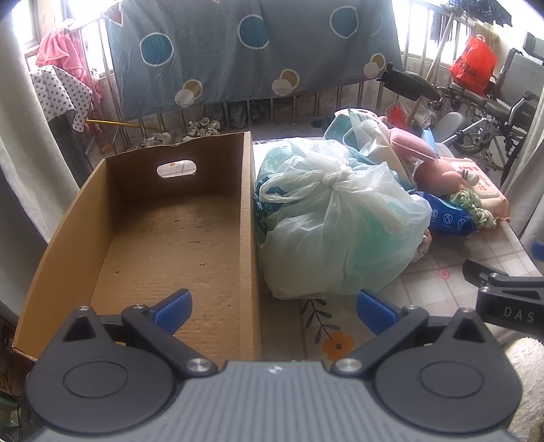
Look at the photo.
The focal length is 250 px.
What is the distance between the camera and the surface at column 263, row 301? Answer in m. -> 0.303 m
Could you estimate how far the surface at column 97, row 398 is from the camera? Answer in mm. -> 39 mm
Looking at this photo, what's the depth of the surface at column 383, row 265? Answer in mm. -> 252 mm
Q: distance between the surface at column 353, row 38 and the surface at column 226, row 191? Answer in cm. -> 137.0 cm
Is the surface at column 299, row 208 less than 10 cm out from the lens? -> no
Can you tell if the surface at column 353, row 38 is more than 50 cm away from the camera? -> yes
